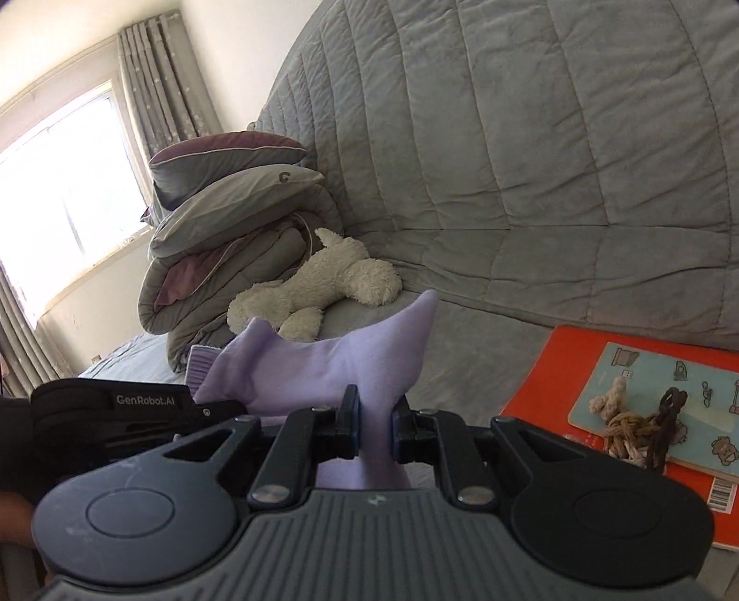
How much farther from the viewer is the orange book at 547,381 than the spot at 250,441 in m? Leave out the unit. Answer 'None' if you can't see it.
0.198

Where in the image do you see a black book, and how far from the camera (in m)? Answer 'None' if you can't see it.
None

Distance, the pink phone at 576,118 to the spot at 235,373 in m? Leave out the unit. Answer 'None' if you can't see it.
None

